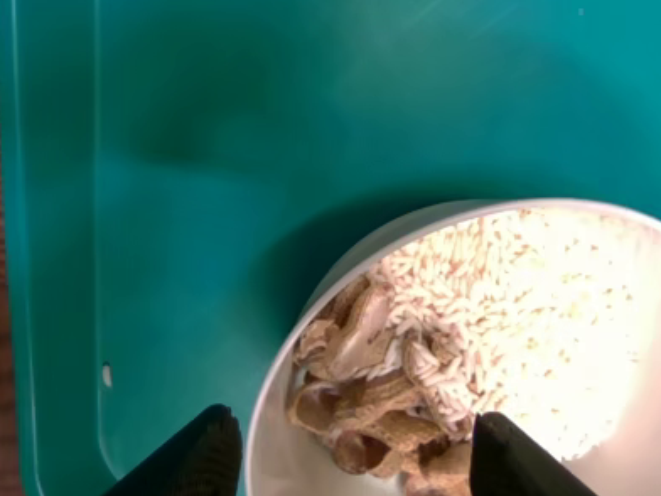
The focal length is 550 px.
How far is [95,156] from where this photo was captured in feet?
0.46

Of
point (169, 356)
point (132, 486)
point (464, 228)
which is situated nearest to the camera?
point (132, 486)

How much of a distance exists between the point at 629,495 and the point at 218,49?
15.9cm

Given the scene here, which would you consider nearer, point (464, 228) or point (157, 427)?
point (464, 228)

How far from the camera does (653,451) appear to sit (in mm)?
143

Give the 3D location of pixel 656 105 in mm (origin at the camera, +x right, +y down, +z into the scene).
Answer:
(90, -39, 145)

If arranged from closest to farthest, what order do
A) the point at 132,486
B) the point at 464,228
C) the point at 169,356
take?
1. the point at 132,486
2. the point at 464,228
3. the point at 169,356

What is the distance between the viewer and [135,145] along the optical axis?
0.14 meters

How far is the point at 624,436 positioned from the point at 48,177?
166 mm

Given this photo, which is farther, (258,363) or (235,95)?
(258,363)

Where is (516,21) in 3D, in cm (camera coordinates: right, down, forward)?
(4.7, -5.8, 13.6)

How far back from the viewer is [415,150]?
0.14m

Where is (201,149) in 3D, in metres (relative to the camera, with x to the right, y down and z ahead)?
(-0.033, -0.025, 0.140)

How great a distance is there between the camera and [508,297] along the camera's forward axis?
138 mm

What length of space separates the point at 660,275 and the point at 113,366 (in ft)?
0.48

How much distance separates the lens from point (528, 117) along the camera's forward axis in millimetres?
144

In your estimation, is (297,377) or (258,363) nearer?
(297,377)

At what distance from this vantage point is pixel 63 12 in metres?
0.12

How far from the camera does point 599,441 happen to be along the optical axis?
0.15m

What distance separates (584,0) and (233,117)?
0.309ft

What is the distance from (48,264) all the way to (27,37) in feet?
0.17

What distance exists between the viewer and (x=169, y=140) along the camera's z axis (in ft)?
0.46

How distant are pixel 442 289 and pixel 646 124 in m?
0.07
